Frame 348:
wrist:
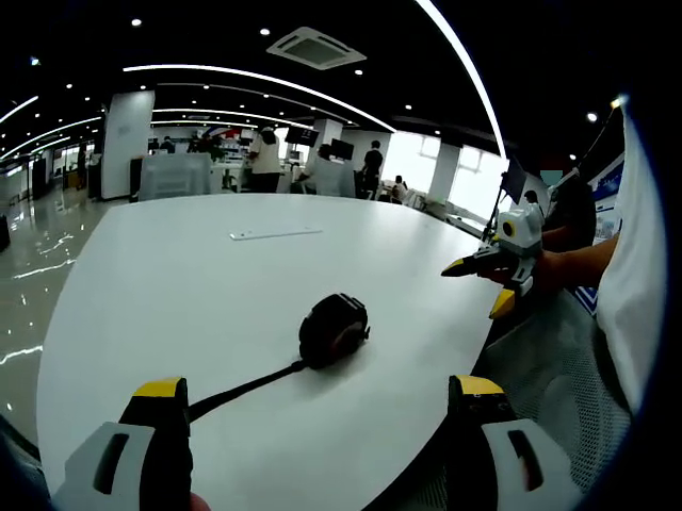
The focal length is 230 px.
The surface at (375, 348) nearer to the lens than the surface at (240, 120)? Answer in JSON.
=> {"result": true}
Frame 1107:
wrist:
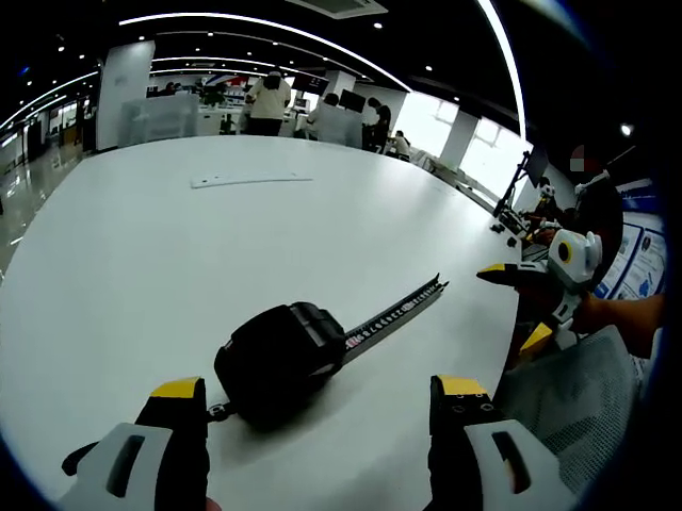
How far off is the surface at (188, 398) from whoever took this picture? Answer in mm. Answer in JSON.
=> {"result_mm": 68}
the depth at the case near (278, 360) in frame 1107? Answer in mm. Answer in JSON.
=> {"result_mm": 106}
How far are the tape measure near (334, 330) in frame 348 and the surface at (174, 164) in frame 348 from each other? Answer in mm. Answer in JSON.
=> {"result_mm": 1338}
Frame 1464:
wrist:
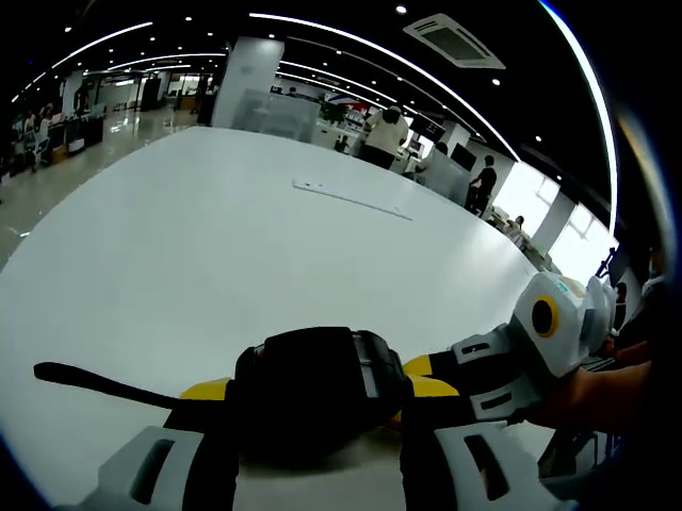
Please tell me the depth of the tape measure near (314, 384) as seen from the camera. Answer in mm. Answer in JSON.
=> {"result_mm": 72}
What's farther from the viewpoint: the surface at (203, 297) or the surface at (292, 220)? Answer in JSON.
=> {"result": "surface at (292, 220)"}
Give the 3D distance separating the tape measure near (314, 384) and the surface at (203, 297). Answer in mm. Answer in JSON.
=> {"result_mm": 149}
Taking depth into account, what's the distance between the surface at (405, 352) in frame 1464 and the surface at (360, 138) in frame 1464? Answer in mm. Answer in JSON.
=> {"result_mm": 3240}
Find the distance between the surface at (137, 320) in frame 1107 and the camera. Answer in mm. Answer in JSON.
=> {"result_mm": 158}
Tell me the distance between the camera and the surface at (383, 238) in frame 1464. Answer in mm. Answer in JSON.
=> {"result_mm": 377}
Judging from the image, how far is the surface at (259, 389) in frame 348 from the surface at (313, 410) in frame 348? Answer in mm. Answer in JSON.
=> {"result_mm": 65}
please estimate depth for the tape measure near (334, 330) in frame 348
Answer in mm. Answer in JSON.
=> {"result_mm": 243}
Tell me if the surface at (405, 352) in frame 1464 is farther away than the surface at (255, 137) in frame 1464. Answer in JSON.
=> {"result": false}
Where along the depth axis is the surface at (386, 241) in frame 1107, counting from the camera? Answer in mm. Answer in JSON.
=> {"result_mm": 403}
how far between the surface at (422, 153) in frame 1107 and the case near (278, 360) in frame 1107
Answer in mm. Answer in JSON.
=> {"result_mm": 5556}
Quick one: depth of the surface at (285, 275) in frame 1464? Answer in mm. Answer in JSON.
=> {"result_mm": 234}
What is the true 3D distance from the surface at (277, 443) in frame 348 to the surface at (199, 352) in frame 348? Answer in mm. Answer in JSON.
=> {"result_mm": 147}
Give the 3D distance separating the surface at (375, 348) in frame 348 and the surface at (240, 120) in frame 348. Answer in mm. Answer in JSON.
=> {"result_mm": 7783}
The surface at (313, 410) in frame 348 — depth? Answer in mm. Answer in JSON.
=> {"result_mm": 213}
